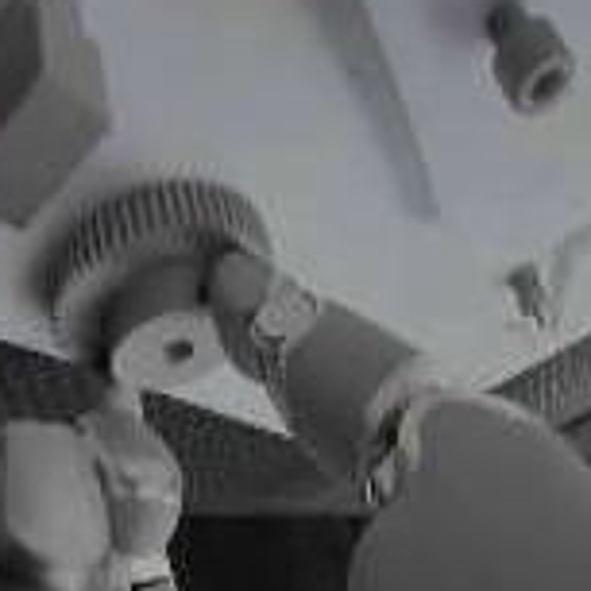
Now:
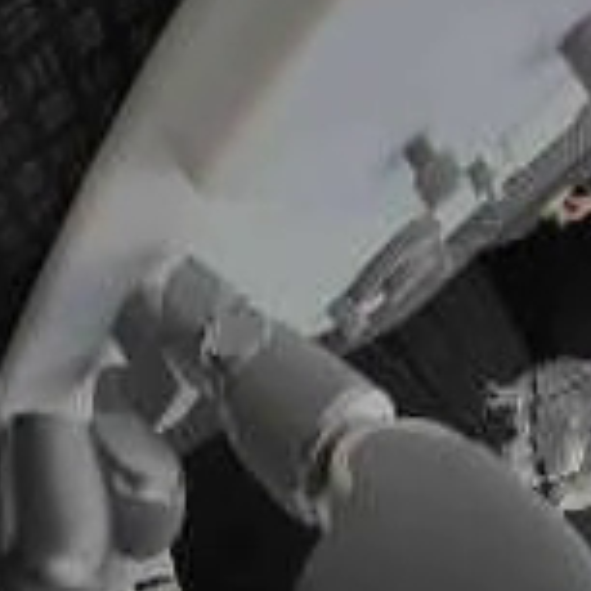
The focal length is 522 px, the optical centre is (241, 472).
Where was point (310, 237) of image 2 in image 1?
[327, 188]
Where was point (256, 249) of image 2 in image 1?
[254, 118]
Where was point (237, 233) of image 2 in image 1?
[233, 34]
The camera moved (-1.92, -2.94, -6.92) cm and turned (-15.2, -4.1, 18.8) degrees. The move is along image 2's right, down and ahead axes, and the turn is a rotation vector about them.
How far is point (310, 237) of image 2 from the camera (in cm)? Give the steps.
In image 1: (327, 188)
Lens distortion: too large to triangulate
Depth by eye ≈ 17.5 cm
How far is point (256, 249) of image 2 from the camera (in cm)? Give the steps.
In image 1: (254, 118)
Lens distortion: too large to triangulate
Depth by eye ≈ 15.2 cm
